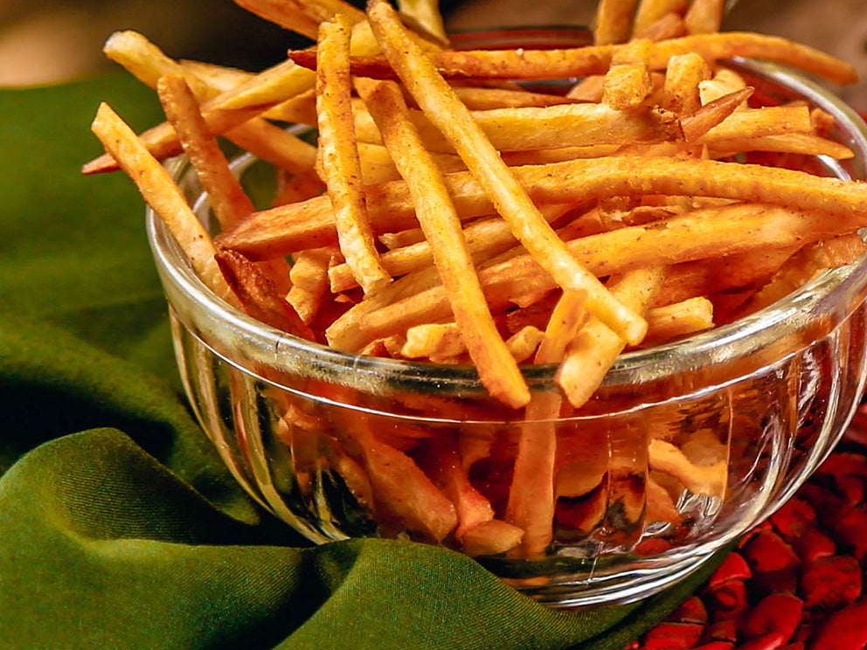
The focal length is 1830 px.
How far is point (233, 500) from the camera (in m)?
0.376
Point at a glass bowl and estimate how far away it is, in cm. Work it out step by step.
Position in the image: (603, 443)
Edges: (210, 432), (860, 390)
Apparent span = sqrt((860 - 210)**2 + (432 - 390)**2) = 651 px
Actual span ~ 11.4 cm
Distance from the camera = focal length * actual span / apparent span = 1830 * 11.4 / 651 = 32.0 cm
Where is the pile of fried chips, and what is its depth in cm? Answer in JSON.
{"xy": [500, 209], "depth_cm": 29.3}
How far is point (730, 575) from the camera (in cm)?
36.6
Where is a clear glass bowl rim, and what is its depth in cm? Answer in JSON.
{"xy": [539, 377], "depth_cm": 29.2}
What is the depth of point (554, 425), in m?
0.298
